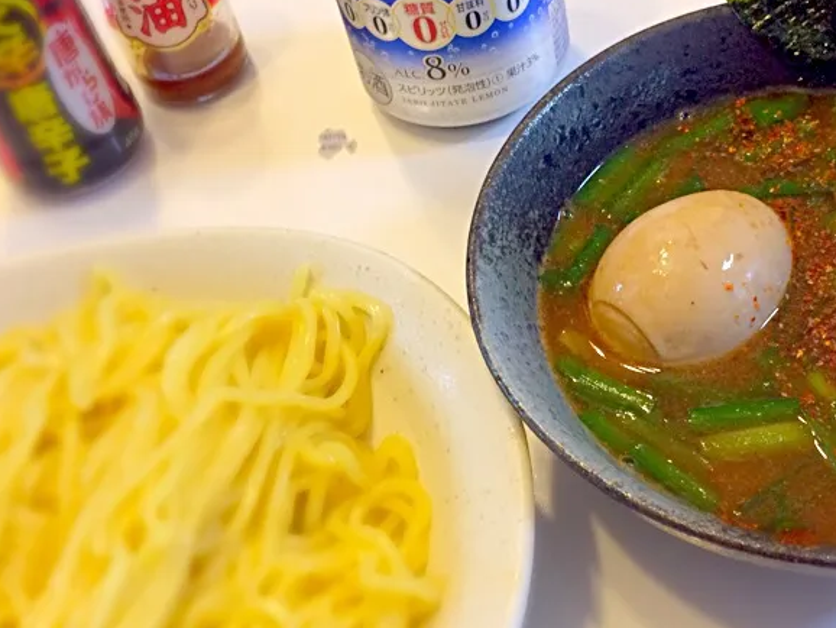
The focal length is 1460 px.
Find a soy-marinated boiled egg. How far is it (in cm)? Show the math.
Location: (690, 278)
Opposite edges: (598, 330), (784, 227)
Size in pixels = sqrt((784 - 598)**2 + (330 - 227)**2) = 213 px
True size ~ 5.4 cm
Distance = focal length * true size / size in pixels = 1460 * 5.4 / 213 = 37.0 cm
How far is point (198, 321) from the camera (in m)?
0.388
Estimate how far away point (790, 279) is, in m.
0.381
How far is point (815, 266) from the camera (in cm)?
38.5
